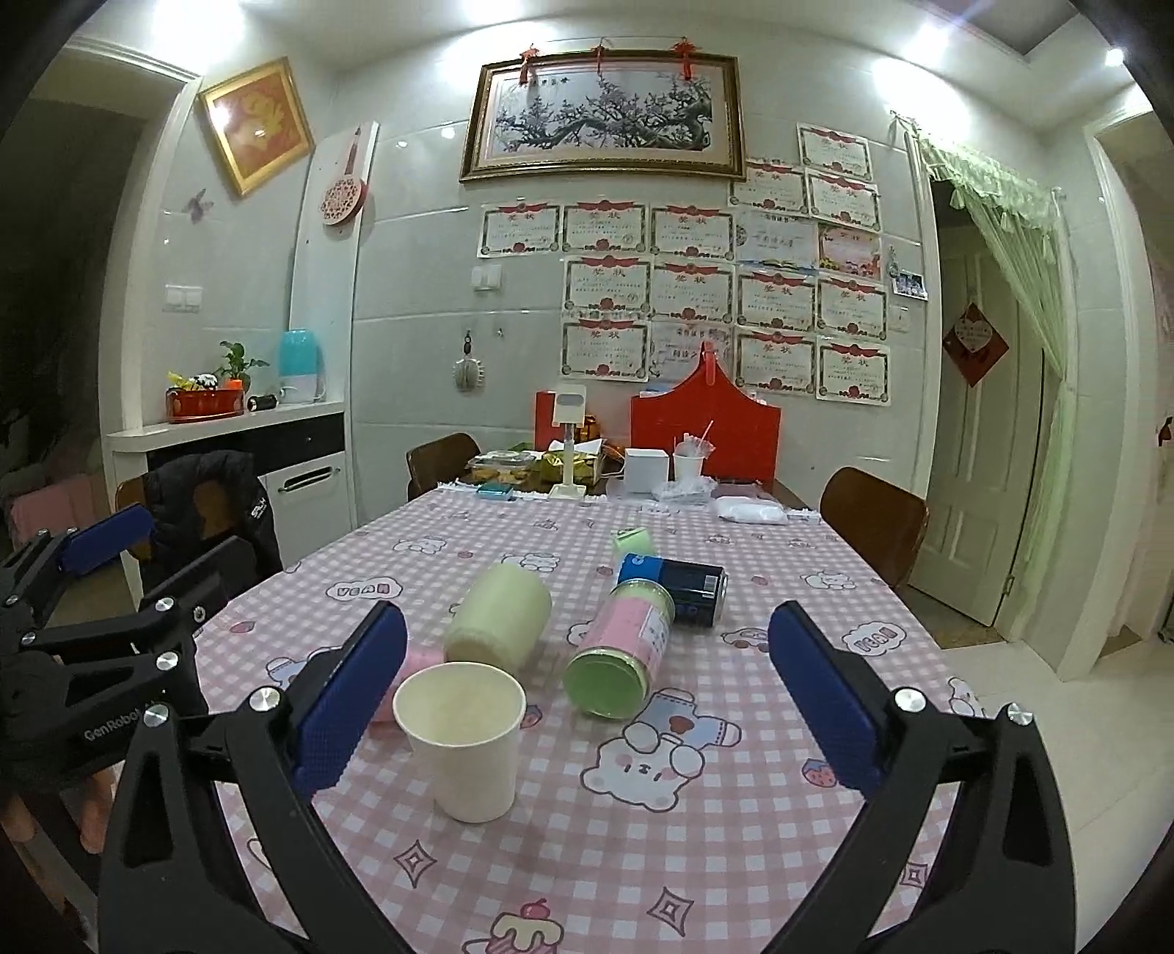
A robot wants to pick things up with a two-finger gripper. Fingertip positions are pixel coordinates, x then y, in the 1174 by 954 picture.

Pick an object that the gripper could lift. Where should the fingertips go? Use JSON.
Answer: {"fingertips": [[389, 740], [539, 727]]}

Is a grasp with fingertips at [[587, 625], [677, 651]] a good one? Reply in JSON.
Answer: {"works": true}

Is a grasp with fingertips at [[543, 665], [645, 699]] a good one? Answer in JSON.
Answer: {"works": false, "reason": "slips"}

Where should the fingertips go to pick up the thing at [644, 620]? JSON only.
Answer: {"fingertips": [[577, 638], [677, 658]]}

